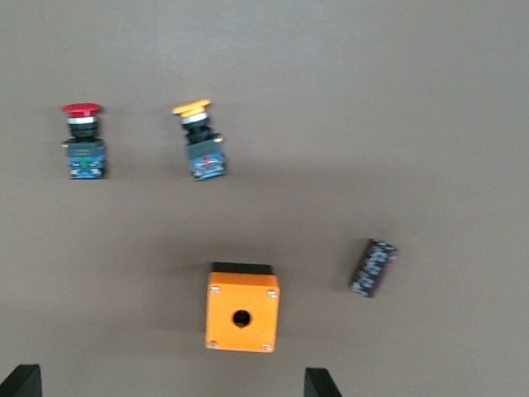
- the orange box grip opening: 73 mm
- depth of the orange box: 470 mm
